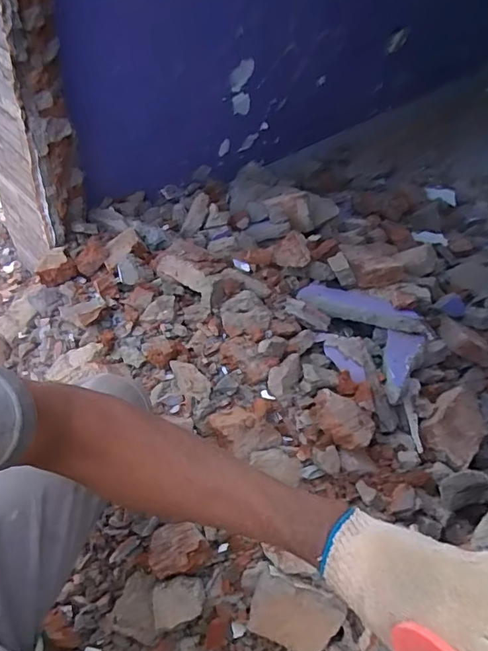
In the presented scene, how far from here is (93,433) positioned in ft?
1.279

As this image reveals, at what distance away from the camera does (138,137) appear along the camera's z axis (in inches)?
49.87

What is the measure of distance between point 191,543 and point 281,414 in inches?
9.35

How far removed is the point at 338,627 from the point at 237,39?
1.134 metres

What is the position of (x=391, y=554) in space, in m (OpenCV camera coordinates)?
(0.105, 0.166, 0.376)

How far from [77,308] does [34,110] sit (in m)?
0.351

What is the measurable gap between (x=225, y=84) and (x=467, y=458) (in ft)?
3.135

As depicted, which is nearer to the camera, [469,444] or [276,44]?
[469,444]

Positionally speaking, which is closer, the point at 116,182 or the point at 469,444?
the point at 469,444

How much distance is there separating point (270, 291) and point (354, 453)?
1.052ft

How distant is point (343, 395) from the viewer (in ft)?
2.724

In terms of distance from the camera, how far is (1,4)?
66.5cm

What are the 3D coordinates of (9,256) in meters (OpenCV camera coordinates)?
(-0.668, -0.197, 1.333)

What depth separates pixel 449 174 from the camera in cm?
174.2

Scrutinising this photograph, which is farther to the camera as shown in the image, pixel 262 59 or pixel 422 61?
pixel 422 61

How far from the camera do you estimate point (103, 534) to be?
75.3 cm

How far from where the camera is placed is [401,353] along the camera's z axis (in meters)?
0.908

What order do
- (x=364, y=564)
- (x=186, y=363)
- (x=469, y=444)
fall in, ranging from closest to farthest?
(x=364, y=564), (x=186, y=363), (x=469, y=444)

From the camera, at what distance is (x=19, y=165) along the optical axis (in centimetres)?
88.9

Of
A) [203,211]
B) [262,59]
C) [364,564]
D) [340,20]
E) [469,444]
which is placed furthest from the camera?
[340,20]

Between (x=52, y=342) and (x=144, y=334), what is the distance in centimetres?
18.8

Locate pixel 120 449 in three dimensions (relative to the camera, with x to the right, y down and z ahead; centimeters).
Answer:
(-10.1, 10.1, 39.2)

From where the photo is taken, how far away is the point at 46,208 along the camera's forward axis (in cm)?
92.1
